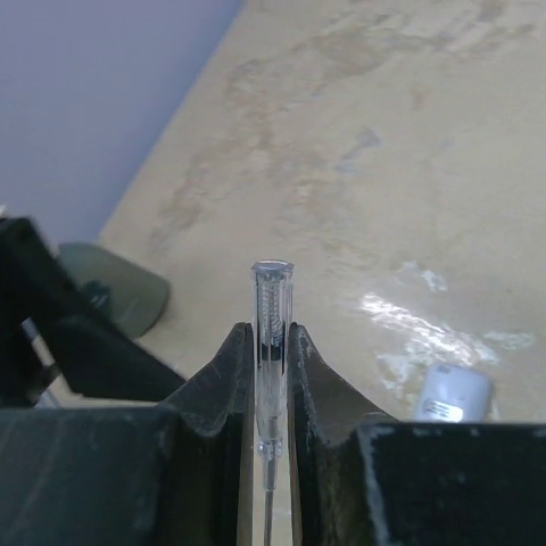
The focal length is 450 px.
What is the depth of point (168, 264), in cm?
55.9
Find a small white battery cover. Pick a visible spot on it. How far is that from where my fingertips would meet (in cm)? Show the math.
Where the fingertips would meet: pixel (272, 333), depth ~ 14.9 cm
Small white battery cover: pixel (455, 393), depth ~ 30.8 cm
Forward = object depth - fingertip depth = 30.8 - 14.9 = 15.9 cm
Right of the fingertips ~ 12.5 cm
Down from the fingertips ~ 6.0 cm
Distance = sqrt(forward**2 + right**2 + down**2) = sqrt(15.9**2 + 12.5**2 + 6.0**2) = 21.1 cm
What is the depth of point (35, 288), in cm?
21.1
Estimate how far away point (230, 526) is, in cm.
7.3
